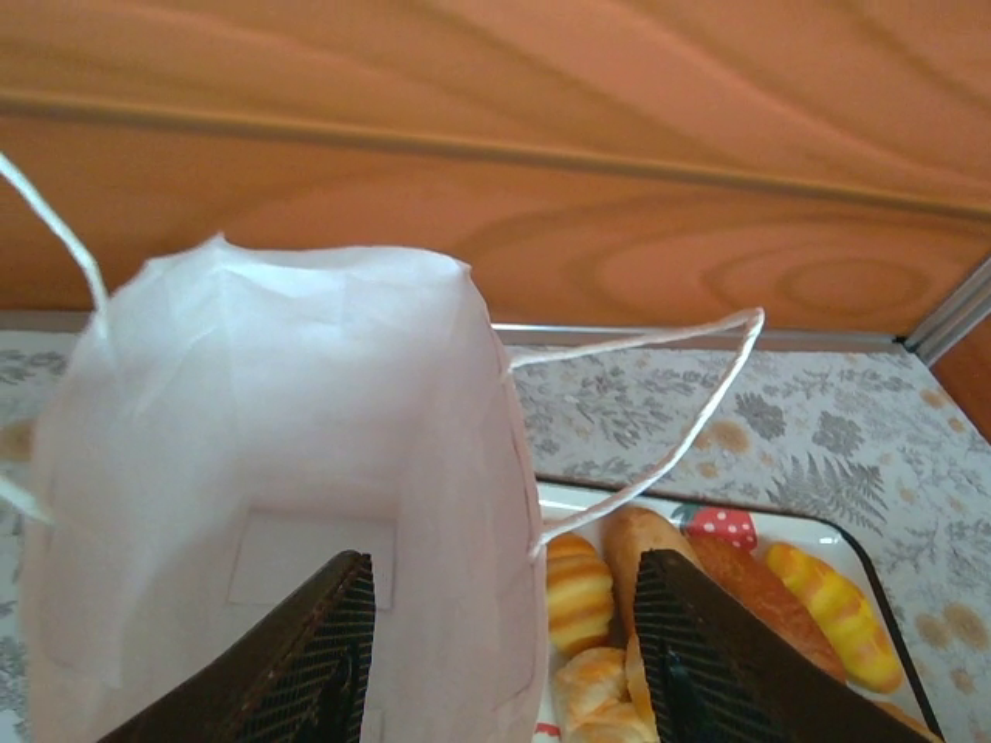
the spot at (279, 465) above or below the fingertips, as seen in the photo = above
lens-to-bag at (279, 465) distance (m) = 0.407
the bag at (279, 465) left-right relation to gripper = left
